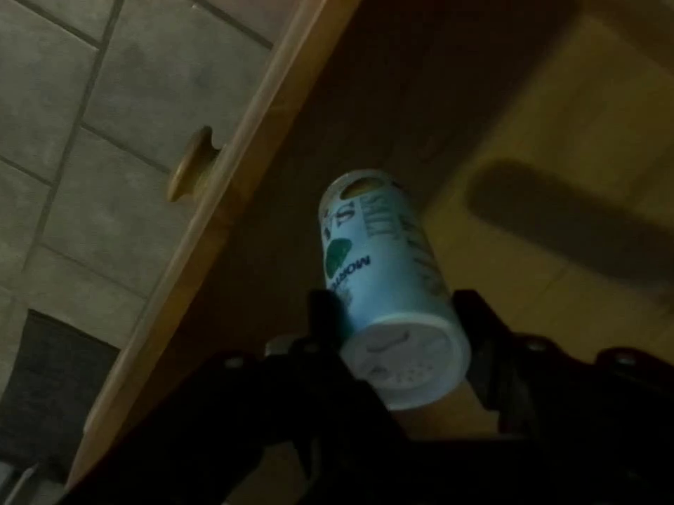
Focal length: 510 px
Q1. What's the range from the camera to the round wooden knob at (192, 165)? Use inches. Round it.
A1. Roughly 10in.

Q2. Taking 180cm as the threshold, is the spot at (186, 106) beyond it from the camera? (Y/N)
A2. N.

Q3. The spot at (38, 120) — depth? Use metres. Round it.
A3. Roughly 0.97m.

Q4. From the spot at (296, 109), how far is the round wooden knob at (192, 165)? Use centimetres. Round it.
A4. Roughly 9cm.

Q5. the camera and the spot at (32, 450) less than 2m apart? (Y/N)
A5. Y.

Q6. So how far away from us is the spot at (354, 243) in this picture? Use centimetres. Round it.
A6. Roughly 17cm.

